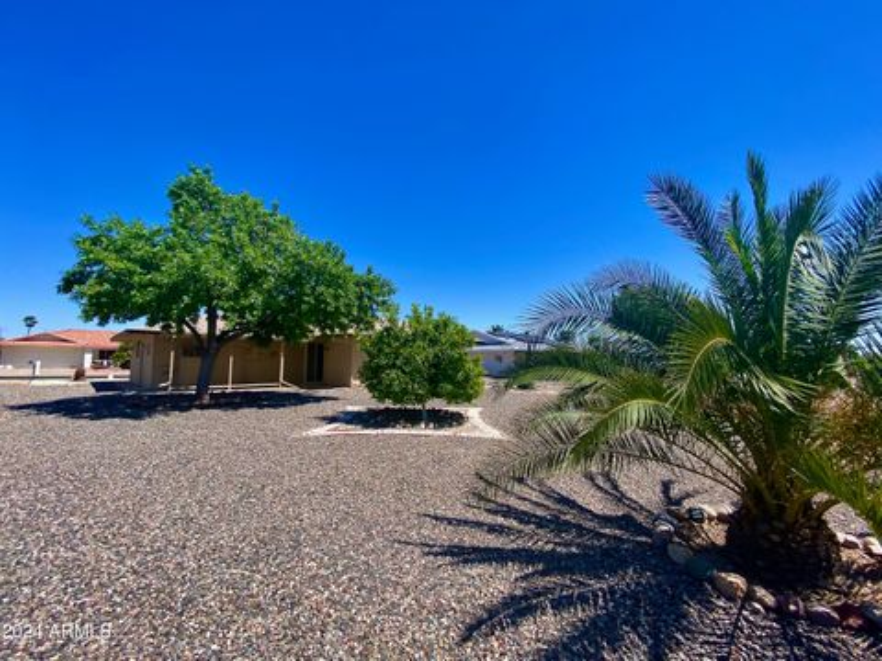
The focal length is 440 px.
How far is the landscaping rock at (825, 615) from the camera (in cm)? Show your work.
Endpoints: (805, 611), (840, 618)
Physical size ≈ 30.2 cm
Size in pixels = √((840 − 805)² + (618 − 611)²) = 36 px
Depth = focal length × physical size / size in pixels = 440 × 30.2 / 36 = 369.1 cm
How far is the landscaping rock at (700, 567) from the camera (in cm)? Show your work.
Endpoints: (686, 562), (712, 575)
Physical size ≈ 29.5 cm
Size in pixels = √((712 − 686)² + (575 − 562)²) = 29 px
Depth = focal length × physical size / size in pixels = 440 × 29.5 / 29 = 447.6 cm
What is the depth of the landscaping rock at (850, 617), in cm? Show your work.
Endpoints: (834, 607), (868, 627)
Physical size ≈ 33.4 cm
Size in pixels = √((868 − 834)² + (627 − 607)²) = 39 px
Depth = focal length × physical size / size in pixels = 440 × 33.4 / 39 = 376.8 cm
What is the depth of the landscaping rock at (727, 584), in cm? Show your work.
Endpoints: (713, 584), (748, 584)
Physical size ≈ 32.1 cm
Size in pixels = 748 − 713 = 35 px
Depth = focal length × physical size / size in pixels = 440 × 32.1 / 35 = 403.5 cm
